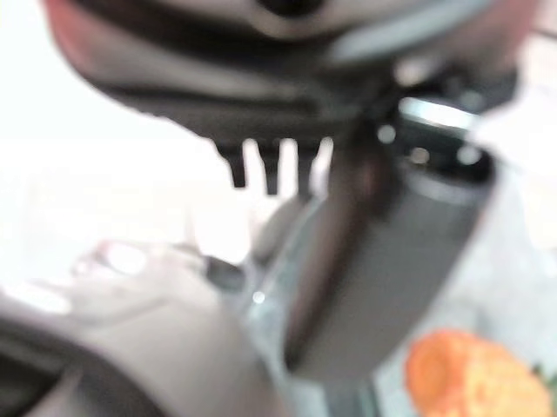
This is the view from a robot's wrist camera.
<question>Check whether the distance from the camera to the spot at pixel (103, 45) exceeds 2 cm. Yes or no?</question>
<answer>yes</answer>
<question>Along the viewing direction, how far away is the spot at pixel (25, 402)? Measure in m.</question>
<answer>Around 0.097 m.</answer>
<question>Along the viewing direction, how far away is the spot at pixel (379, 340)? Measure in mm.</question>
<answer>The depth is 71 mm.</answer>
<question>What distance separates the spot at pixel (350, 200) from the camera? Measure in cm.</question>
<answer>5.5 cm or so.</answer>
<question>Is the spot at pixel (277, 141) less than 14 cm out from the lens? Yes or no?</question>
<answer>yes</answer>
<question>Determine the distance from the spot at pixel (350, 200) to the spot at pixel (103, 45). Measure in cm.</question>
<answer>Looks like 5.2 cm.</answer>
